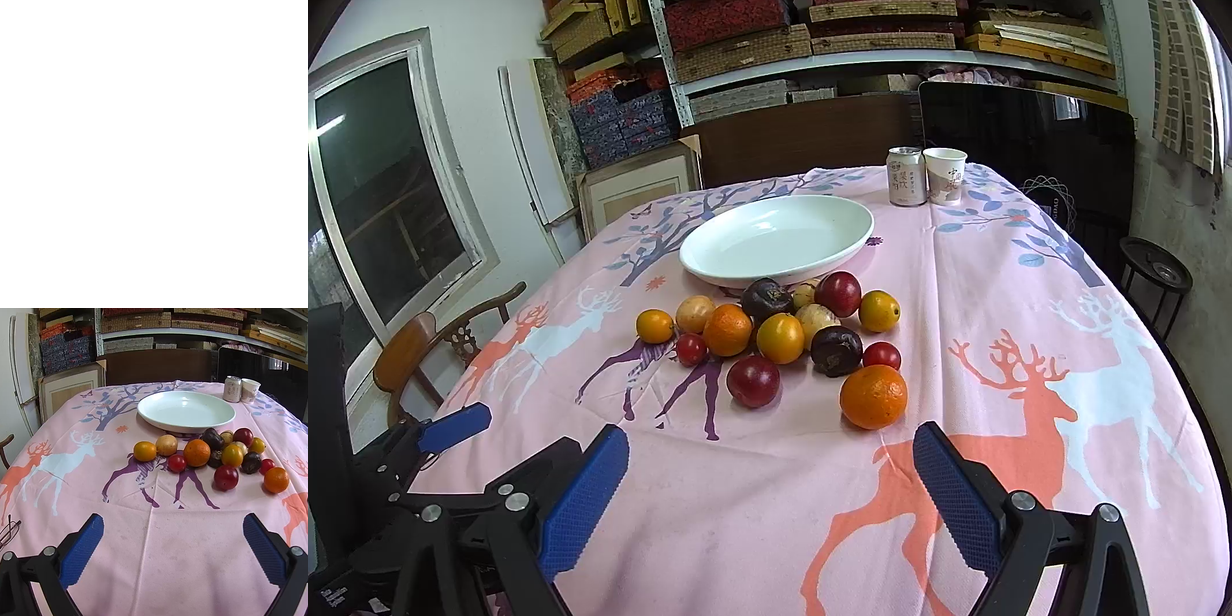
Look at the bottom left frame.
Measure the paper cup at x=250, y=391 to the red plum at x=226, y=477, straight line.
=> approx 44.7 centimetres
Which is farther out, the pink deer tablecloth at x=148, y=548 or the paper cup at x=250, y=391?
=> I'd go with the paper cup.
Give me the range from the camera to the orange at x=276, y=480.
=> Approximately 21.6 centimetres.
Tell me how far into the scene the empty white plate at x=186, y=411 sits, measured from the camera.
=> It's about 45.7 centimetres away.
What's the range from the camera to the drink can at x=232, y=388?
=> It's 51.0 centimetres away.
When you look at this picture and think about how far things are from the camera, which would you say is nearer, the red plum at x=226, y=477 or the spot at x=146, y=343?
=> The red plum at x=226, y=477 is in front.
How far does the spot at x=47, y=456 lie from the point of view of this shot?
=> It's roughly 32.8 centimetres from the lens.
